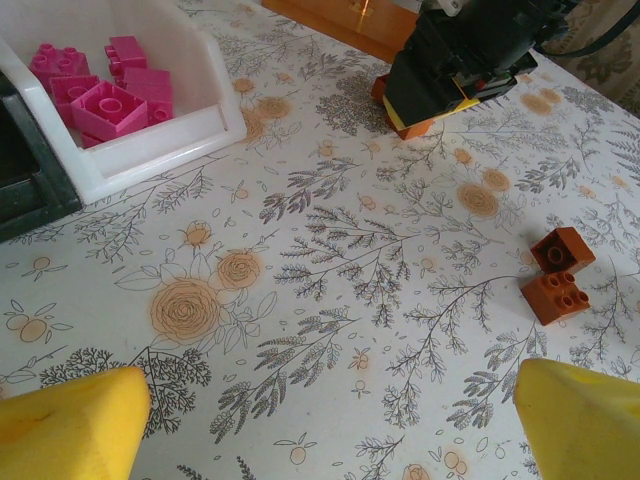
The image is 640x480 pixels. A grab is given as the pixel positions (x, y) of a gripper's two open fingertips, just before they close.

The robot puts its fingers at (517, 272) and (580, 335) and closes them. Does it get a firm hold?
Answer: Yes

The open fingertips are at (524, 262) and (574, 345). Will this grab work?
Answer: Yes

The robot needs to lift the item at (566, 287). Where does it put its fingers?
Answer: [[535, 275], [564, 329]]

